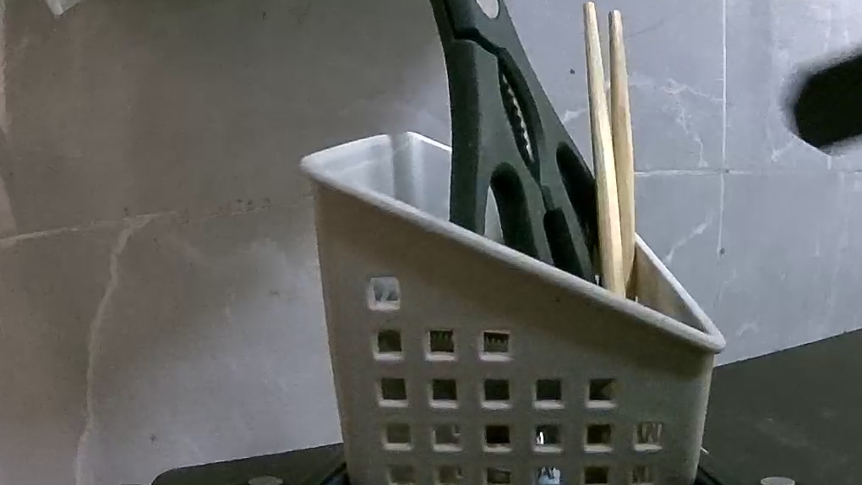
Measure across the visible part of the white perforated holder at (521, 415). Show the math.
True size ≈ 6.8 cm
Edge pixels: (339, 410), (714, 356)
Size in the image = √((714 - 339)² + (410 - 356)²) = 379 px
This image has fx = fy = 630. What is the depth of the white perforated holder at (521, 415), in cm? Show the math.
Depth = focal length · true size / size in the image = 630 · 6.8 / 379 = 11.3 cm
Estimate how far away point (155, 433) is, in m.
0.303
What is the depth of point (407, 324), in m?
0.106
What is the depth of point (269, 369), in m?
0.321
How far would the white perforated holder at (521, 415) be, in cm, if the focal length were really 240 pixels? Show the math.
Depth = focal length · true size / size in the image = 240 · 6.8 / 379 = 4.3 cm
